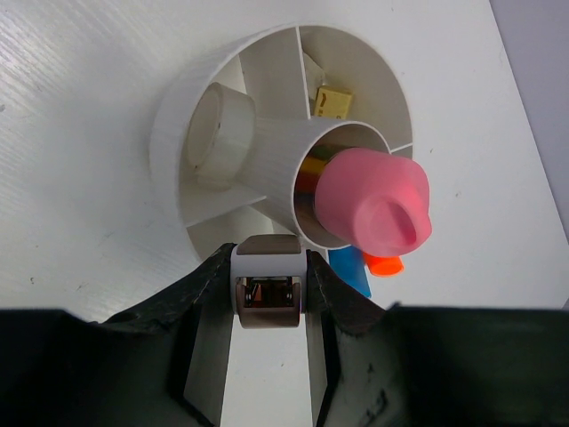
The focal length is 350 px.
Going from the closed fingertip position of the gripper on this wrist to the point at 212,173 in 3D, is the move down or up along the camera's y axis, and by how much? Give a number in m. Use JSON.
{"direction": "up", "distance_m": 0.038}

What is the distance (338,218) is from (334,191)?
0.011 metres

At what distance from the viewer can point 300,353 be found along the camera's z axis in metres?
0.357

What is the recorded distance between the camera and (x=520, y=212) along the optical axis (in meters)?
0.509

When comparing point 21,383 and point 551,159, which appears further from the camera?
point 551,159

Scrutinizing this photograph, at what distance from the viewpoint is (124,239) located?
0.774 ft

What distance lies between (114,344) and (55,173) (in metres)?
0.201

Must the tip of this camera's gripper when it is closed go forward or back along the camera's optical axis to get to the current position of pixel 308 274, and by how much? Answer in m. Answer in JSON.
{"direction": "back", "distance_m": 0.027}

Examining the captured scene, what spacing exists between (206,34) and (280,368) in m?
0.301

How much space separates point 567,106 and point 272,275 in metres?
0.451

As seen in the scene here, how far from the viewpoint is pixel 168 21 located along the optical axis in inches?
8.33

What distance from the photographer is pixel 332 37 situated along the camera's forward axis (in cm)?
17.8

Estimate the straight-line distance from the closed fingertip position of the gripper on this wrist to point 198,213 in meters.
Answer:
0.039

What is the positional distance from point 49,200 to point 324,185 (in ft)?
0.555

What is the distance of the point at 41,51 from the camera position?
0.186m

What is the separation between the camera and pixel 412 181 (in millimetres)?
130

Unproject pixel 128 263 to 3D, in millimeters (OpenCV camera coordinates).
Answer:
(-109, 33, 242)

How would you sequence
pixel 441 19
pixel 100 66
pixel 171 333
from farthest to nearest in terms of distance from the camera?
1. pixel 441 19
2. pixel 100 66
3. pixel 171 333

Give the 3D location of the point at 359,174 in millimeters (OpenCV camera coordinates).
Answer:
(29, -16, 135)

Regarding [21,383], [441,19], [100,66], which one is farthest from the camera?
[441,19]

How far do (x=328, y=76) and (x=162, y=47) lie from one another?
10.5 centimetres

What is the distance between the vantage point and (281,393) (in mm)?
359

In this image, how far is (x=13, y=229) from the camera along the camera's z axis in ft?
0.665

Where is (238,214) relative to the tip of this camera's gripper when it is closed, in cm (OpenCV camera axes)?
(-2.9, -1.8, 11.6)

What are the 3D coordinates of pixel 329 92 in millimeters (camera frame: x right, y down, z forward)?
(29, -80, 223)

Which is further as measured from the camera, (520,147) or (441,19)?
(520,147)
